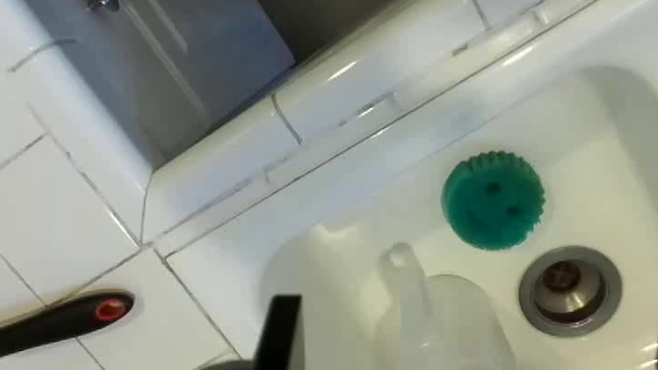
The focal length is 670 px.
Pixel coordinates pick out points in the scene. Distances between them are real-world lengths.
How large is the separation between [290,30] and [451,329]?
0.884 meters

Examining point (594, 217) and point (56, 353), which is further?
point (594, 217)

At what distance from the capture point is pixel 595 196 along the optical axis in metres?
0.678

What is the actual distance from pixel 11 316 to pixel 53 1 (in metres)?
0.261

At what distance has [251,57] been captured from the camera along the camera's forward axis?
104.4 centimetres

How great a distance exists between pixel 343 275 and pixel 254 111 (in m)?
0.288

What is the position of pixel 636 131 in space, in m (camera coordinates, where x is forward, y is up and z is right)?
(0.593, 0.048, 0.278)

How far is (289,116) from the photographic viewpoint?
1.605ft

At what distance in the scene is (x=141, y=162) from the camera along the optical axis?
521mm

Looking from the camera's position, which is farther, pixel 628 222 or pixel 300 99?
pixel 628 222

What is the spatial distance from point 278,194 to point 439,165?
0.234 m

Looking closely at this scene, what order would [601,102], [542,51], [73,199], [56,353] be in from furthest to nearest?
[601,102], [56,353], [73,199], [542,51]

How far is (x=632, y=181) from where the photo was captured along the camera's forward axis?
663 millimetres

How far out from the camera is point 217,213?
1.705 feet

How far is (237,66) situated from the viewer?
0.941 metres

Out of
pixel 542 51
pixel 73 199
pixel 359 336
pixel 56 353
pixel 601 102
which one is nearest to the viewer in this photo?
pixel 542 51

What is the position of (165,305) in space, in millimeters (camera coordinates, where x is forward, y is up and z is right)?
(553, -100, -135)

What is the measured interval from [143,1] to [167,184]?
315 millimetres

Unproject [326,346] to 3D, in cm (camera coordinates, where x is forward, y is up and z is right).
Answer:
(62.9, -15.6, -0.2)

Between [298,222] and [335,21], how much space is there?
0.969 m

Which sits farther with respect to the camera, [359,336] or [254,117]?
[359,336]

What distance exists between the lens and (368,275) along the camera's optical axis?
0.739 meters

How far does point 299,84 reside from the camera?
48.8cm
